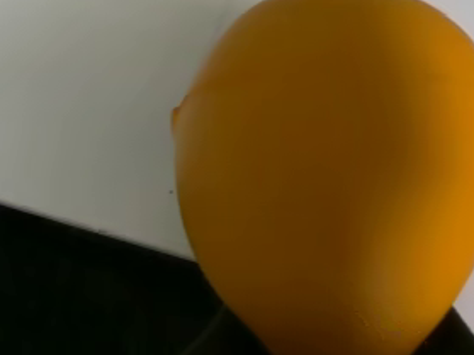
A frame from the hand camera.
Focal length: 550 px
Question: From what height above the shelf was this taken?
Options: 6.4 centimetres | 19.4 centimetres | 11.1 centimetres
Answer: 19.4 centimetres

